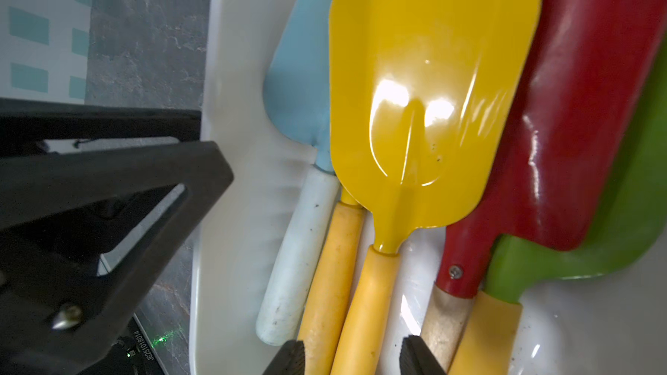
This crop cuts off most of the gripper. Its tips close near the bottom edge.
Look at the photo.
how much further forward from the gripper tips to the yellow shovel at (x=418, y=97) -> About 3.9 centimeters.
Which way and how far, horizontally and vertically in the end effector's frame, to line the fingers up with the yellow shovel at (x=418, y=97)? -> Right 2.3 centimeters, up 8.4 centimeters.
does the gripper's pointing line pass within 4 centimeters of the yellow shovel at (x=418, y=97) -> no
